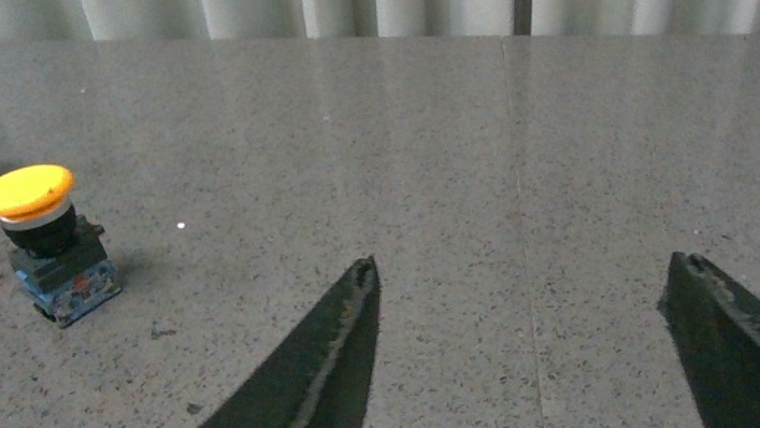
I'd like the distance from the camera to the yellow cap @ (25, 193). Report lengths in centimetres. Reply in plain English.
The depth of the yellow cap @ (25, 193) is 27.1 cm.
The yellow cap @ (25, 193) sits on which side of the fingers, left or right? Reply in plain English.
From the hand's current position, the yellow cap @ (25, 193) is to the left.
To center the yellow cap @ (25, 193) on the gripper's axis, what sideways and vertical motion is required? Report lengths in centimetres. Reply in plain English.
In the gripper's frame, pointing the fingers straight at the yellow cap @ (25, 193) calls for a shift of 20.9 cm left and 8.7 cm down.
